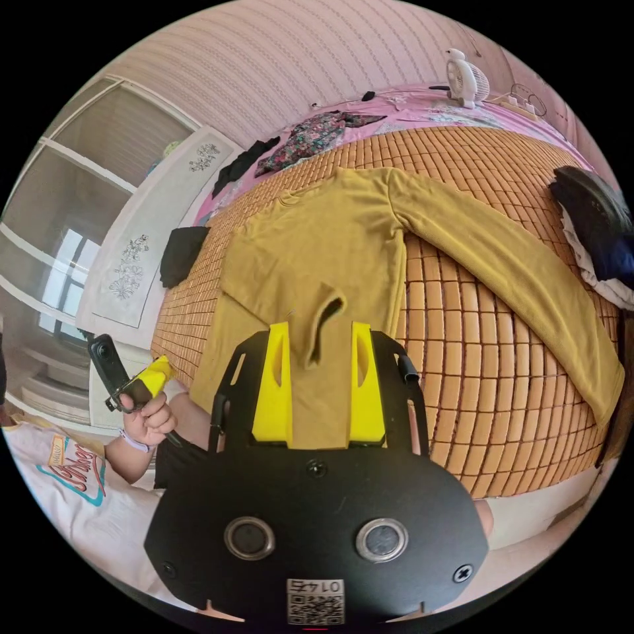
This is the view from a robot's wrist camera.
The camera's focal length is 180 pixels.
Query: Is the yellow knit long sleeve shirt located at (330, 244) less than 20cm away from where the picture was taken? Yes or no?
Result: No
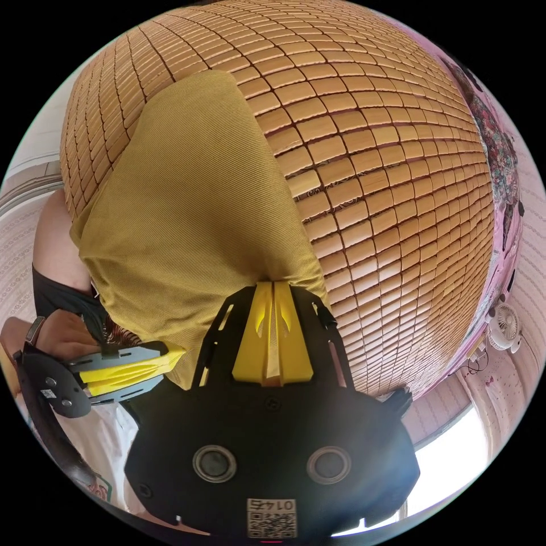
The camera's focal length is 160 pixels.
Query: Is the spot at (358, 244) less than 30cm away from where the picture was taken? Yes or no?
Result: Yes
